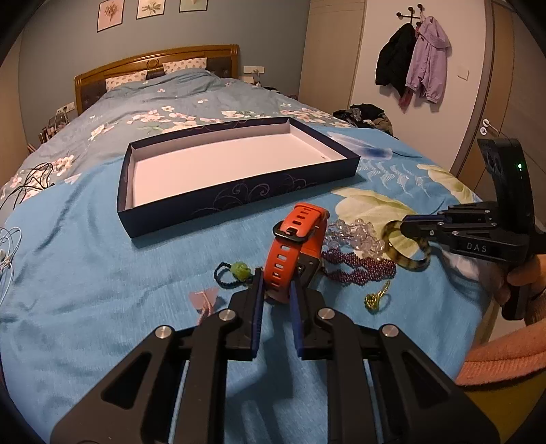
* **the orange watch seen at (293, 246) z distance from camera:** 10.7cm
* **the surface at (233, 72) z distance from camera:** 182.3cm
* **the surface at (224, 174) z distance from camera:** 25.6cm
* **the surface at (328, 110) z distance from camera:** 207.6cm
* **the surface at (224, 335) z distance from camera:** 6.5cm
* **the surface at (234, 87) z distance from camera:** 134.4cm
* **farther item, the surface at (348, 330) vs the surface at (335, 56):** the surface at (335, 56)
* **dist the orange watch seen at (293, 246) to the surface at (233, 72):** 239.2cm
